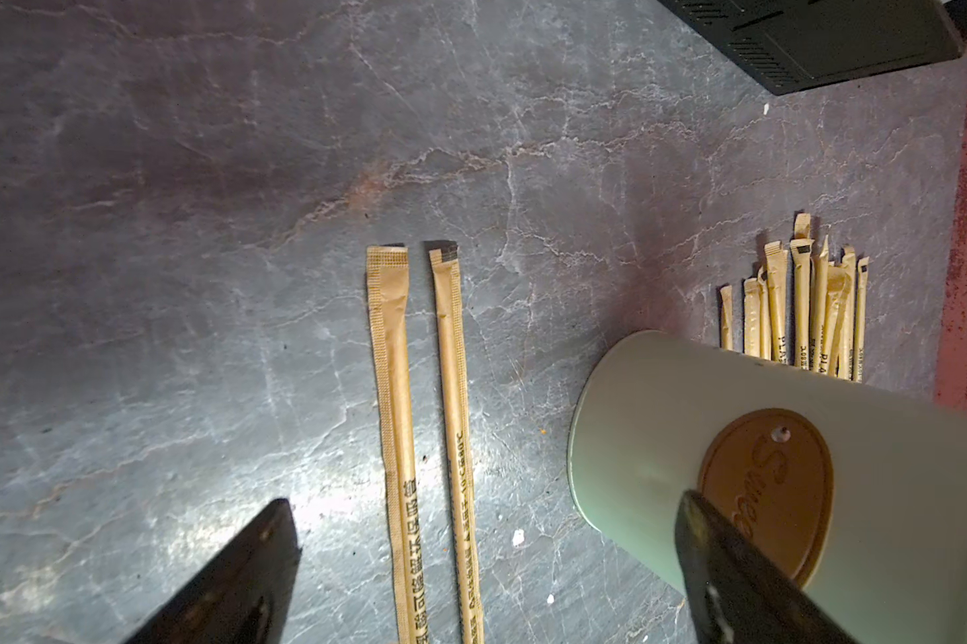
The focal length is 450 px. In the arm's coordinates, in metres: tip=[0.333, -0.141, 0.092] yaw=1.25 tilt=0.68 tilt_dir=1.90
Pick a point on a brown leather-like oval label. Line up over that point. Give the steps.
Brown leather-like oval label: at (765, 478)
Spot straight below the gripper: (366, 398)
Gap right in the picture ≈ 0.106 m
Gap up in the picture ≈ -0.021 m
Picture right, in the arm's axes = (cos(yaw), sin(yaw)) = (cos(1.25), sin(1.25)) = (0.315, 0.949)
Picture up, in the arm's axes = (-sin(yaw), cos(yaw)) = (-0.949, 0.315)
Move = gap right × picture right + gap up × picture up = 0.106 × (0.315, 0.949) + (-0.021) × (-0.949, 0.315) = (0.053, 0.094) m
Goal = tip + move = (0.333, -0.141) + (0.053, 0.094) = (0.386, -0.047) m
Distance to move = √(0.053² + 0.094²) = 0.108 m
Lined up before the move (within 0.02 m)? 0.108 ≥ 0.02, so no
